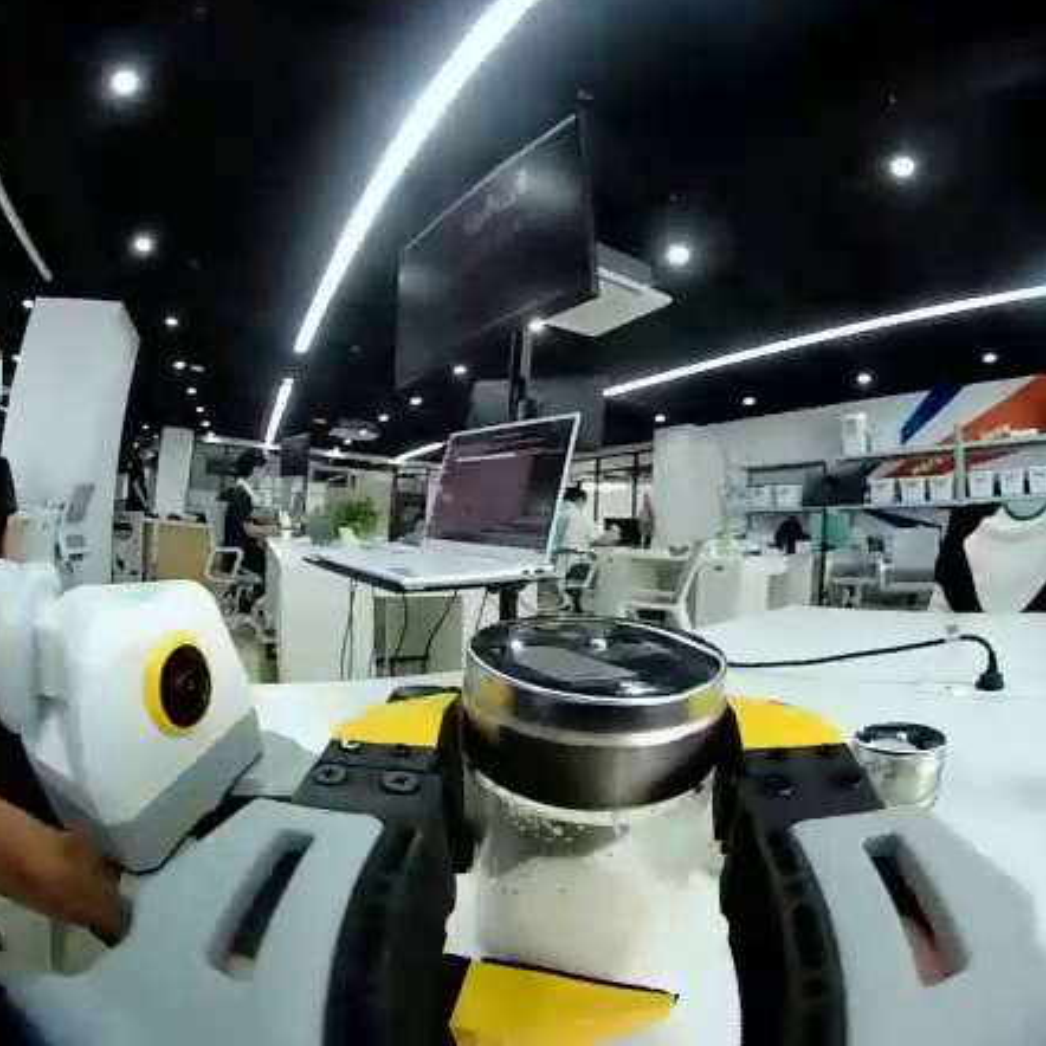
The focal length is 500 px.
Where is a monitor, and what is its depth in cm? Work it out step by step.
Location: (502, 472)
Edge pixels: (487, 544), (514, 424)
Apparent span = √((514 - 487)² + (544 - 424)²) = 123 px
Actual span ≈ 21.5 cm
Distance from the camera = focal length · actual span / apparent span = 500 · 21.5 / 123 = 87.4 cm
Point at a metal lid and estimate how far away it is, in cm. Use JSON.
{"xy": [576, 680], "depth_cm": 8.9}
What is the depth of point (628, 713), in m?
0.082
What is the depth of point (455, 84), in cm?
140.8
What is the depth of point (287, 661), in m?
1.637
